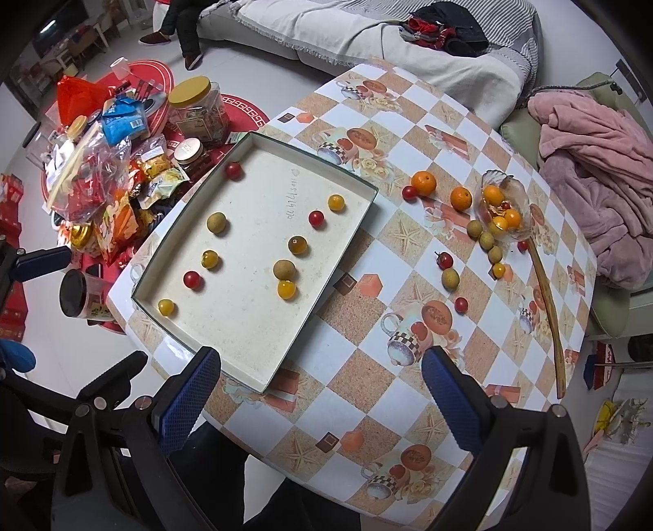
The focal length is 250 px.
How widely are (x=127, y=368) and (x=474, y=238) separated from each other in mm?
433

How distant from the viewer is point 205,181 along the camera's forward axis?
29.2 centimetres

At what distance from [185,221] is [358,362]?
0.951ft

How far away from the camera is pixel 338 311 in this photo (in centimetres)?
30.4

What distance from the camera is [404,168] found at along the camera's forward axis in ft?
1.158

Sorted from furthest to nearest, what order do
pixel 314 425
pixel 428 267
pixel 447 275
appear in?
pixel 428 267 > pixel 447 275 > pixel 314 425

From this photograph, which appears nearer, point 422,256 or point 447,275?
point 447,275

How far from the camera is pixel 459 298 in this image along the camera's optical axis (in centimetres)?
30.4

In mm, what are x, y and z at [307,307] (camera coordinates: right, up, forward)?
(-15, -34, 299)

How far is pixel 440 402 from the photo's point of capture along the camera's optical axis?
89mm

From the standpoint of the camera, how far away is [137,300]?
261mm

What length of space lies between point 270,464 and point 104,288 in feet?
1.652

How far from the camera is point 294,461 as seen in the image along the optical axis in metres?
0.254

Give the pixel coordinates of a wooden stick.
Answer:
[549, 302]

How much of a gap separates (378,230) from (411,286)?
86mm

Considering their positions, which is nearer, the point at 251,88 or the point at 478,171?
the point at 478,171

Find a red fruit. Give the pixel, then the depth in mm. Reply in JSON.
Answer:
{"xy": [444, 260], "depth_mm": 307}

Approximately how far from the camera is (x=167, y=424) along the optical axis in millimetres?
62

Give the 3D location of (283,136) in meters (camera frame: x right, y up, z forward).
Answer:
(-0.058, 0.226, 0.351)
